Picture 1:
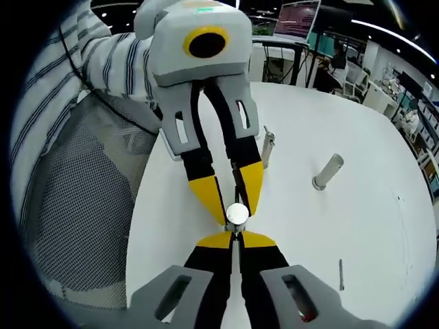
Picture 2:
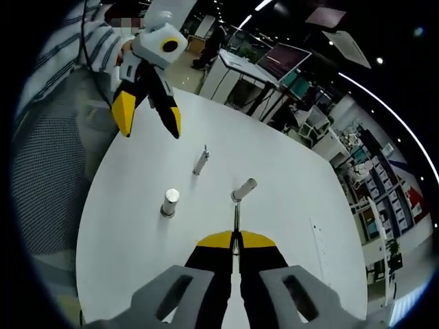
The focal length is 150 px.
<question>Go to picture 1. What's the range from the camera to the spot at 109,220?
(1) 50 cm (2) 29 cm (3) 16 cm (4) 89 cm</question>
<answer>3</answer>
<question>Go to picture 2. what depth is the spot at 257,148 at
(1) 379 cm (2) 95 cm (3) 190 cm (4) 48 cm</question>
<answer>4</answer>
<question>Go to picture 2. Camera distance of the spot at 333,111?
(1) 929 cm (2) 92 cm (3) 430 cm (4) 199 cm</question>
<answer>3</answer>
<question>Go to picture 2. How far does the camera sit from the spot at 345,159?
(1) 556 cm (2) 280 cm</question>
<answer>2</answer>
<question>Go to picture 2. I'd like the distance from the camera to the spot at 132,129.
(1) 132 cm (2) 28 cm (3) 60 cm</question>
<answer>2</answer>
